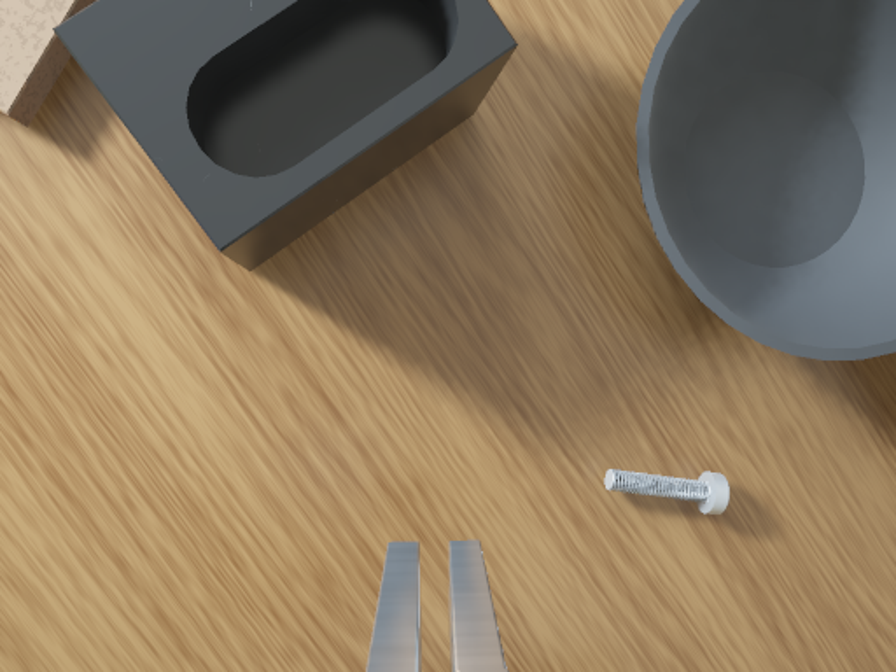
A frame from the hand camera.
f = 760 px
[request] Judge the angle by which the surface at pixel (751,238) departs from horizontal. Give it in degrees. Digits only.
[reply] 0
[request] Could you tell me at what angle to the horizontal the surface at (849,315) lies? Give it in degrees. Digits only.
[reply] 56
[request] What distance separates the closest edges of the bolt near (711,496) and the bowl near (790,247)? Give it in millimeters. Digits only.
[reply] 41
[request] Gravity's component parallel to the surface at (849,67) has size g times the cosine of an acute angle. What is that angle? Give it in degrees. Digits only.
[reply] 49
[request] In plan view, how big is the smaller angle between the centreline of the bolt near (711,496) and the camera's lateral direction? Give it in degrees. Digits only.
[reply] 9
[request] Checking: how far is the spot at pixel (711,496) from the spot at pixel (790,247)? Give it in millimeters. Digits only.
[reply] 73
